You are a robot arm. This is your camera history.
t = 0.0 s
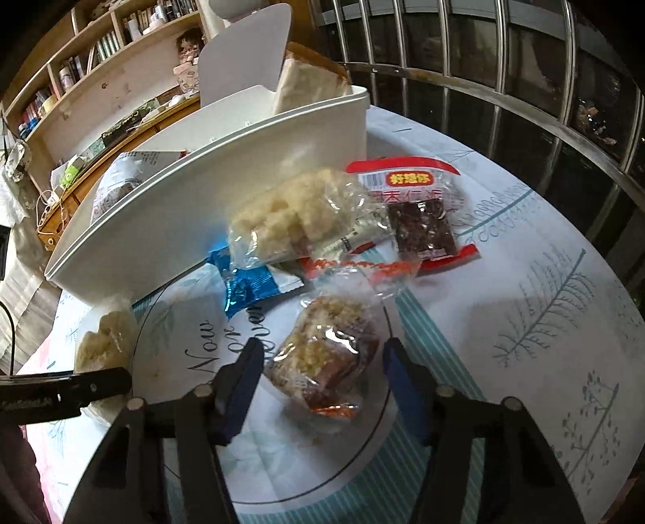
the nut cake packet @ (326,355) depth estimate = 10.4 cm
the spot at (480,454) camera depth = 8.5 cm
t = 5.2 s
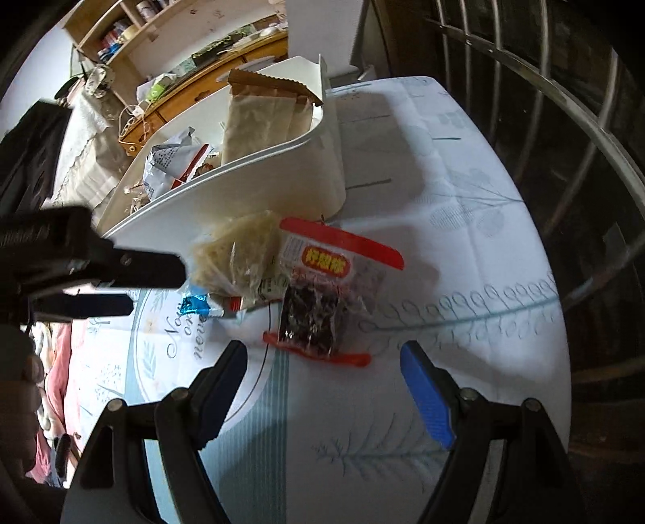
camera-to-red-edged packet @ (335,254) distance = 14.6 cm
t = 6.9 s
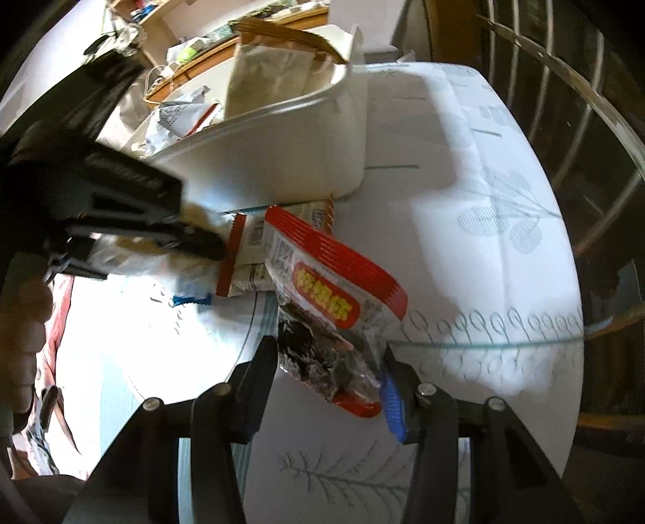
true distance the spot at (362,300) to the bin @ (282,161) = 9.0 cm
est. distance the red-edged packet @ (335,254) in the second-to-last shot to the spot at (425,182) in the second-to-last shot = 12.5 cm
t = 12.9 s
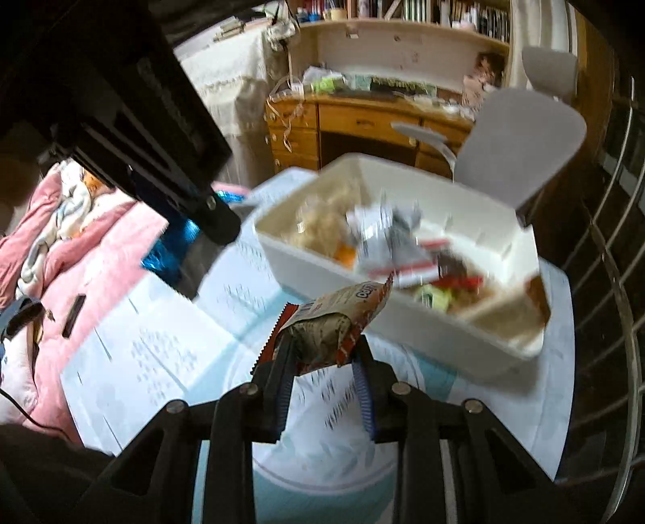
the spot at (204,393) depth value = 21.9 cm
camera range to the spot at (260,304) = 29.6 cm
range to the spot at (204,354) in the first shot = 14.6 cm
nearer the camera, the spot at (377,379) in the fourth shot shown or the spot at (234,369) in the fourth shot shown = the spot at (377,379) in the fourth shot shown
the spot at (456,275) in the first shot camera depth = 15.2 cm
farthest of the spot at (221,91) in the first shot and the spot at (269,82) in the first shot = the spot at (221,91) in the first shot
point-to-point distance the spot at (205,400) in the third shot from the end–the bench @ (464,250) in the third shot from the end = 18.7 cm
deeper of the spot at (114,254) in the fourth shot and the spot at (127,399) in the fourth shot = the spot at (114,254) in the fourth shot
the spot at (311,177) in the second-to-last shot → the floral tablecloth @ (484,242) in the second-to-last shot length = 11.5 cm
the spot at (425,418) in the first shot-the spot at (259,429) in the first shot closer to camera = the spot at (425,418) in the first shot
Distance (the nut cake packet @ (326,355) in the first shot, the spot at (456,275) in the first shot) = 10.7 cm
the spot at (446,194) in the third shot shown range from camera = 15.1 cm
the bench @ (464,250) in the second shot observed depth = 16.6 cm
